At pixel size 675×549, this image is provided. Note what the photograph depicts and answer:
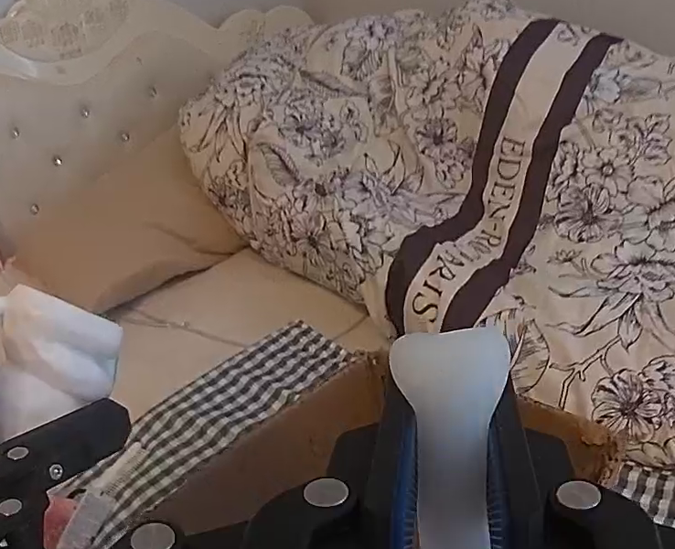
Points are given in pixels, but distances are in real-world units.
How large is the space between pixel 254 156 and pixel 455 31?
0.388m

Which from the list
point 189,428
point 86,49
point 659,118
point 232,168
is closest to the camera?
point 189,428

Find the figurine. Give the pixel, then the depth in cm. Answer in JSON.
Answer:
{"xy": [44, 366], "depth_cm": 16.9}

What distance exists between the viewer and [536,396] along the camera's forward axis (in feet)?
1.696

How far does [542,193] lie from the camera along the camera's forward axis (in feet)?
2.390

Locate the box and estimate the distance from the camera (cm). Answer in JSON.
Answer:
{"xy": [305, 448], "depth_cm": 43.2}

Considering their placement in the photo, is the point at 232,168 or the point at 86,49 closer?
the point at 232,168

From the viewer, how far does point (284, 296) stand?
84.4 centimetres

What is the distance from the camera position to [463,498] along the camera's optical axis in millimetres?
108

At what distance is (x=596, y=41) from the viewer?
2.617ft

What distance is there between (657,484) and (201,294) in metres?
0.698

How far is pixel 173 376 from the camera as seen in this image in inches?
27.62

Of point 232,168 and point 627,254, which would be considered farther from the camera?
point 232,168

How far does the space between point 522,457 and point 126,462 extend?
0.578 meters

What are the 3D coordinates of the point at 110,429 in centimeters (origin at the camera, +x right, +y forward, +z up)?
(-7.9, 17.7, -5.2)

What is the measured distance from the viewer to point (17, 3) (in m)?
1.033

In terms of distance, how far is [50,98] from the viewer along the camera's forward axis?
3.668ft

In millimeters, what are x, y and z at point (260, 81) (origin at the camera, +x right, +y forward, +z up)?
(-142, 935, 327)

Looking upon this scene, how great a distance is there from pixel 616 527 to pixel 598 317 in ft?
1.788
